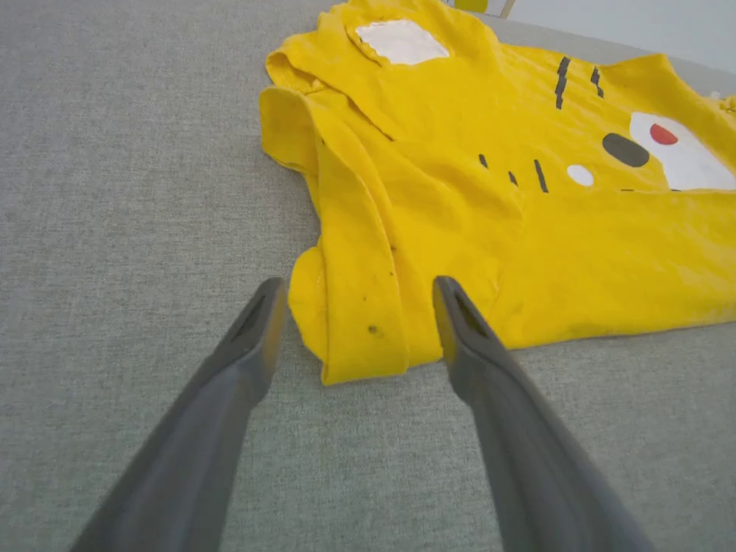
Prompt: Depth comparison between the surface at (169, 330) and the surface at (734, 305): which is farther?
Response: The surface at (734, 305) is the farther one.

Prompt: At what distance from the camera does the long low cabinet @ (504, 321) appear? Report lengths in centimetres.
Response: I can't answer that: there isn't a long low cabinet in the photo.

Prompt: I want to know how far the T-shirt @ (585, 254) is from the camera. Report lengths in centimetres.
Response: Roughly 19.4 centimeters.

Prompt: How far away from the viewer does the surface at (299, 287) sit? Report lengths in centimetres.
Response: About 13.2 centimeters from the camera.

